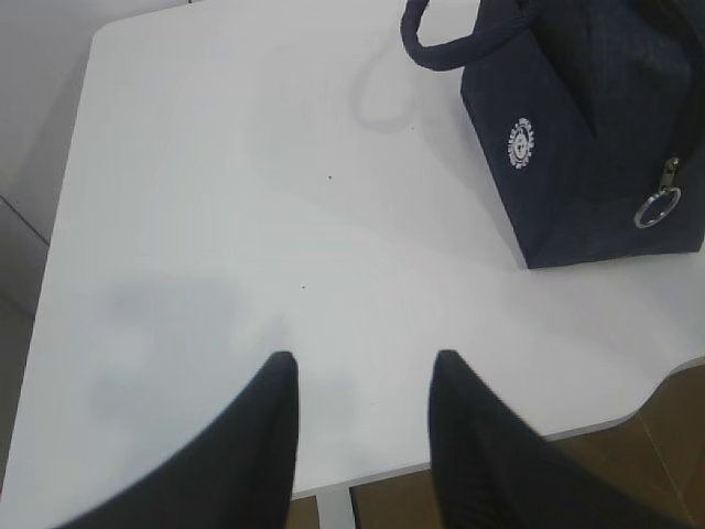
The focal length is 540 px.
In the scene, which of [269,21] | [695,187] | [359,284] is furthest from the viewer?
[269,21]

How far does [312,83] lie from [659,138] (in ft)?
1.176

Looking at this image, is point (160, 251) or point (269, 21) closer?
point (160, 251)

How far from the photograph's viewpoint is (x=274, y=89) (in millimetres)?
562

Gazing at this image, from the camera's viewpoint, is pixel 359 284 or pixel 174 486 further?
pixel 359 284

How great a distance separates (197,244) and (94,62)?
34.1cm

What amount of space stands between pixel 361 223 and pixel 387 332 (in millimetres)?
101

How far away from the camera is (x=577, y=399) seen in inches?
13.01

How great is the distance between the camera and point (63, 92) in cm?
70.6

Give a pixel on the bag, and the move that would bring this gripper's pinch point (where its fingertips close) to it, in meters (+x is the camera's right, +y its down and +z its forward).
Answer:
(584, 132), offset (0.124, -0.097, 0.178)

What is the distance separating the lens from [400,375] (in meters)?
0.356

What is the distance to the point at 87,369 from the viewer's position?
394mm

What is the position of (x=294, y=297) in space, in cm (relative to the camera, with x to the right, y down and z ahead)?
(-4.3, 3.8, 40.5)

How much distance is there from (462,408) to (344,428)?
0.866ft

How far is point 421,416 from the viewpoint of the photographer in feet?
1.109

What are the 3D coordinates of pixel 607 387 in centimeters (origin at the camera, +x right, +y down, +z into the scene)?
(15.5, 8.6, 33.2)

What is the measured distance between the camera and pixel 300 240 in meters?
0.437

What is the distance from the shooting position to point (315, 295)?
1.323ft
